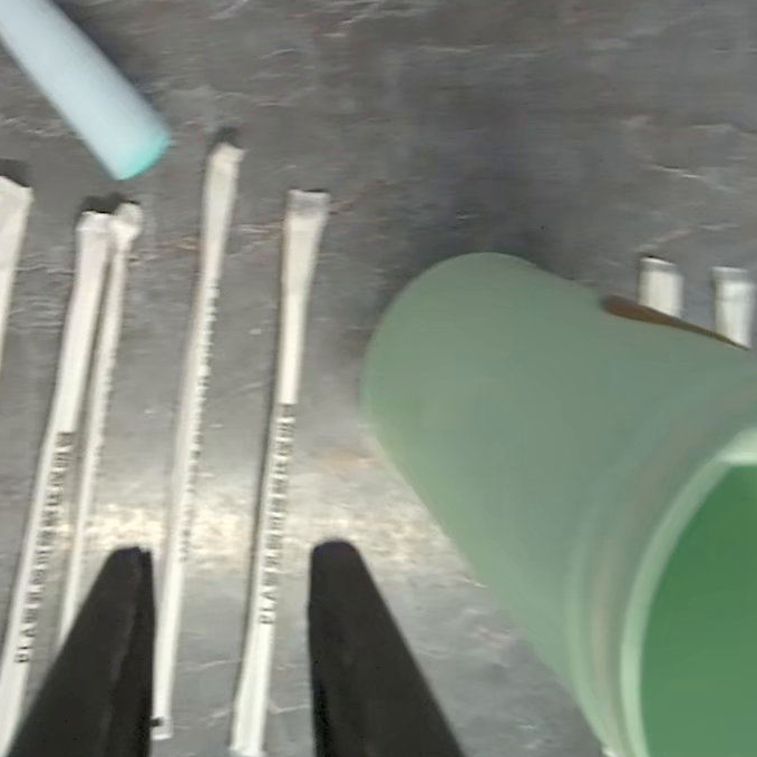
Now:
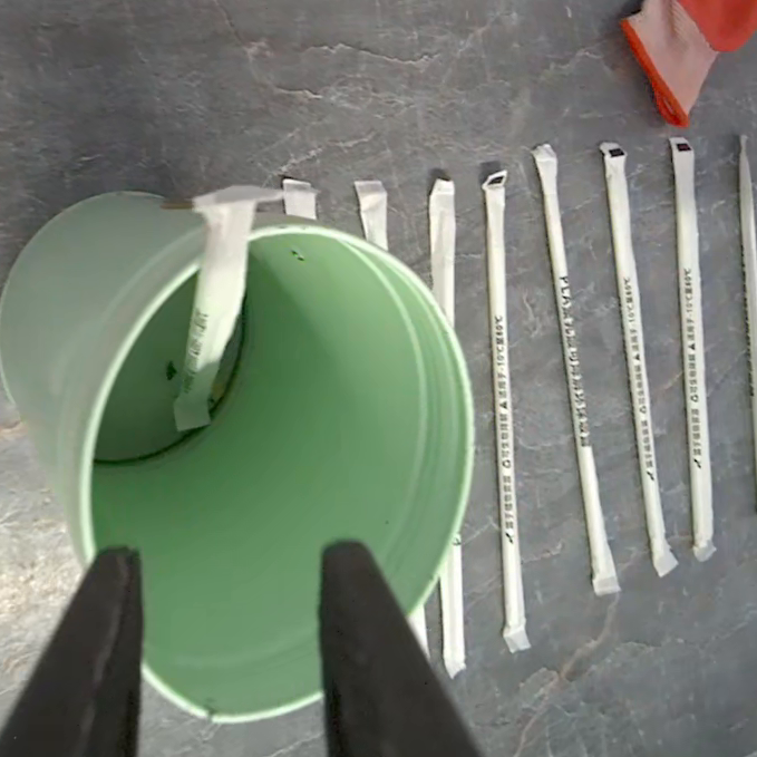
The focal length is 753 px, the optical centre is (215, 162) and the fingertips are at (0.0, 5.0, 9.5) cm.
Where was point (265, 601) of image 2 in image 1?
[694, 722]
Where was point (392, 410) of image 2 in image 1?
out of view
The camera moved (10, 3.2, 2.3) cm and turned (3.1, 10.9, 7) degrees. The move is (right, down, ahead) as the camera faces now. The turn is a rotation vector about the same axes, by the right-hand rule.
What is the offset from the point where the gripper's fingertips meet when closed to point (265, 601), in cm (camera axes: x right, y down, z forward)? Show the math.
Same point in image 1: (694, 722)
Lens distortion: small
Without the rotation = (694, 722) rotated by (-3.1, -10.9, -7) degrees = (587, 674)
Disparity in x = 587 − 265 = 322 px
Pixels from centre = 587 − 215 = 372 px
Depth = (focal length × move right − pixels from centre × move ahead) ÷ disparity = (753 × 10 − 372 × 2.3) ÷ 322 = (7530 − 855.6) ÷ 322 = 6674.4 ÷ 322 = 20.7 cm
Right of the camera ≈ 1.4 cm
Down from the camera ≈ 11.3 cm
Offset = (right, down, depth) − fingertips = (1.4, 11.3, 20.7) − (0.0, 5.0, 9.5) = (1.4, 6.3, 11.2) cm
Between the fingers? no
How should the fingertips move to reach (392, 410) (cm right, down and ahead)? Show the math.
Same point in image 1: out of view, so can't triangulate
Depth ≈ 22.2 cm
Right of the camera ≈ 5.2 cm
Down from the camera ≈ 6.8 cm
Offset = (right, down, depth) − fingertips = (5.2, 6.8, 22.2) − (0.0, 5.0, 9.5) = (5.2, 1.8, 12.7) cm
Between the fingers? no
